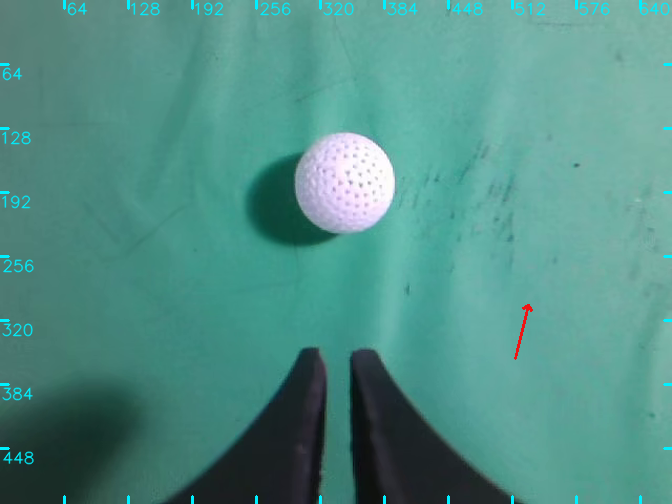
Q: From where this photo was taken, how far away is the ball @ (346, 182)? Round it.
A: 8 inches.
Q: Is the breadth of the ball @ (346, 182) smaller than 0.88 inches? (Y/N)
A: N.
